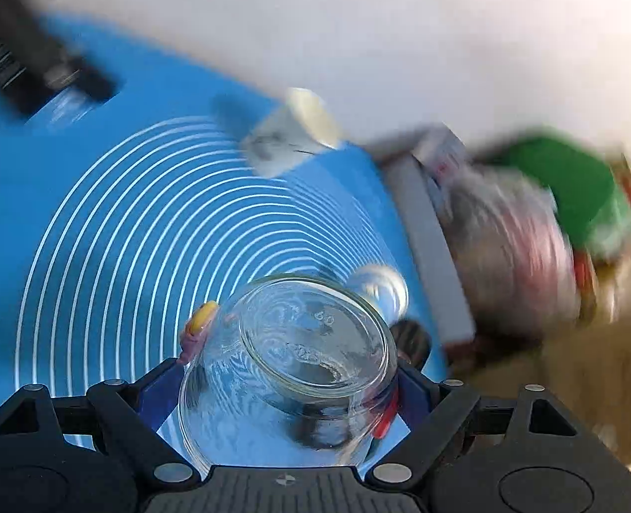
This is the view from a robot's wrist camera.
Tell me how far into the scene the spot at pixel (49, 76) sits, measured from the camera. Reply in plain English.

Roughly 0.068 meters.

Estimate depth: the spot at pixel (302, 75). Reply in plain English.

I'd estimate 0.447 meters.

Work out how much farther the spot at pixel (85, 116) lies from the camera than the spot at pixel (459, 429) does. Reply in plain English.

0.133 meters behind.

Is the spot at pixel (437, 441) nearer to the camera than the spot at pixel (91, 280), or the other way round? Reply in plain English.

Going with the spot at pixel (437, 441).

